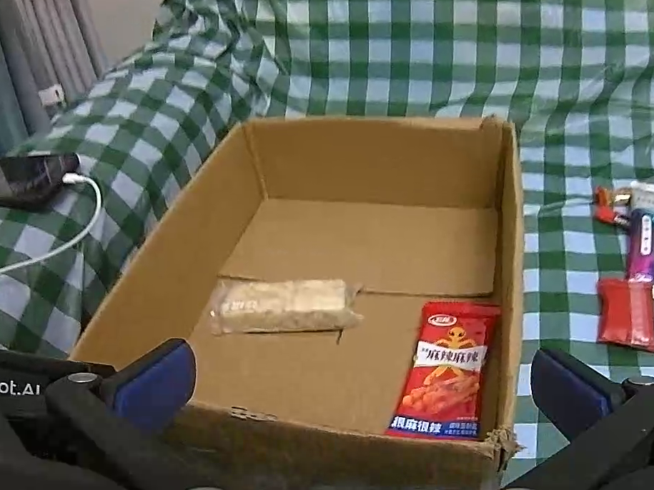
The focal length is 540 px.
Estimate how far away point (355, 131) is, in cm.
51.6
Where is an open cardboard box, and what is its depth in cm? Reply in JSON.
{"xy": [512, 258], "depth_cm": 33.9}
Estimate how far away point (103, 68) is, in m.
1.061
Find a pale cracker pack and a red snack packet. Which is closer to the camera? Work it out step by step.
Pale cracker pack: at (284, 306), depth ≈ 42.4 cm
Red snack packet: at (446, 372), depth ≈ 36.7 cm
Comparison: 36.7 < 42.4
Answer: red snack packet
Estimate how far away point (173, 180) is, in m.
0.574
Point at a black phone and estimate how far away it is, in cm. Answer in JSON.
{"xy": [11, 181], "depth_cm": 42.9}
